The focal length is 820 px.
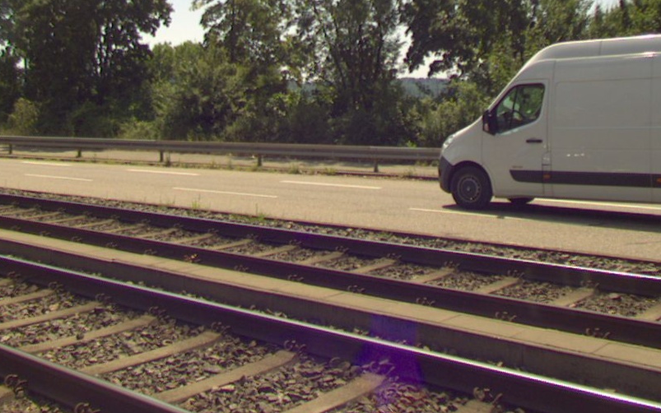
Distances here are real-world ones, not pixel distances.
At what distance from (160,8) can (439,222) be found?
29160 mm

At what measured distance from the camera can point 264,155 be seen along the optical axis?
24.4 metres

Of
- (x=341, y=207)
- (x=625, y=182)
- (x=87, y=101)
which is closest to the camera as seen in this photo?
(x=625, y=182)

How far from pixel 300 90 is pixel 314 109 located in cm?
610

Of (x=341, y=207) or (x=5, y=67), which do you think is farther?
(x=5, y=67)

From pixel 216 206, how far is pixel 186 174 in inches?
392

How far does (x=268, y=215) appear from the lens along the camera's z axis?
12.5 meters

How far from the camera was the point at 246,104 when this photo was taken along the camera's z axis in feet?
107

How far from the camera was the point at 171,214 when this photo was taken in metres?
11.9

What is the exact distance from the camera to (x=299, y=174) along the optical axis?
75.2ft

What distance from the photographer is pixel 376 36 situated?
30.8 meters

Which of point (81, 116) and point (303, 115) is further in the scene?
point (81, 116)

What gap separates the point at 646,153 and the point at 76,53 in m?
29.7

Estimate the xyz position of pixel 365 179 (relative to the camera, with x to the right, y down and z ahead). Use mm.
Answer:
(891, -701, 21887)

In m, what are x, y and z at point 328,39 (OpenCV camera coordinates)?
(-0.11, -5.79, 28.92)

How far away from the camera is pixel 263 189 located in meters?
18.3

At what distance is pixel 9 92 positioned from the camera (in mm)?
44424

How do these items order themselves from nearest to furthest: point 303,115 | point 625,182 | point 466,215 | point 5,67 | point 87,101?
point 625,182 → point 466,215 → point 303,115 → point 87,101 → point 5,67

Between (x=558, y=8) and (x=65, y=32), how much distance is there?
2053 cm

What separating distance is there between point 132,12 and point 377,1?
13.2 m

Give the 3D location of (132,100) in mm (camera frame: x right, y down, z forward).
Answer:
(-8932, -4558, 36197)

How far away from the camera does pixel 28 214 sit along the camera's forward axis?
1254cm
